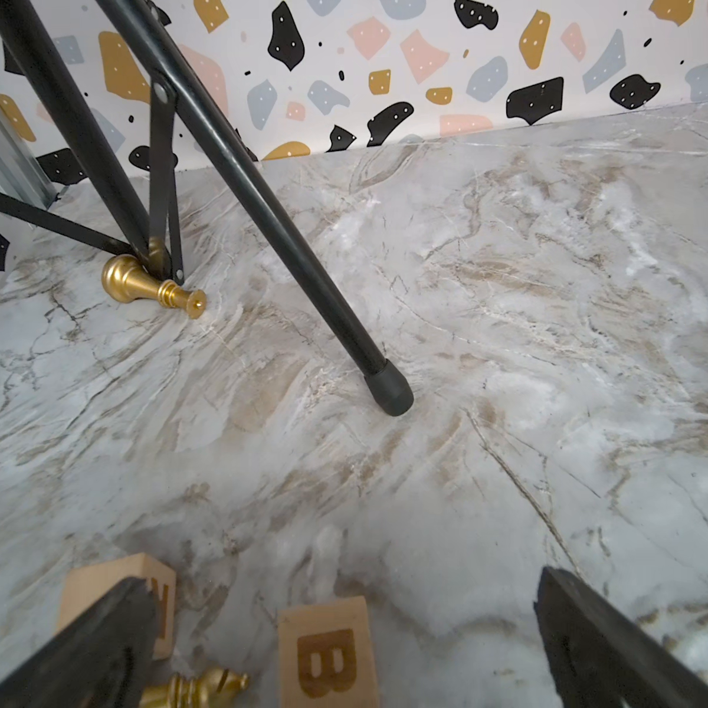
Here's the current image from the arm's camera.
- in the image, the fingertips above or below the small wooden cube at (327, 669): Above.
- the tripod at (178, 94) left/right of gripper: Left.
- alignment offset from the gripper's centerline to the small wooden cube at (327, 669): 0.6 centimeters left; 4.7 centimeters down.
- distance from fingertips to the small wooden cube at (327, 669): 4.8 centimeters.
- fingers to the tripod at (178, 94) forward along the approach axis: 9.8 centimeters.
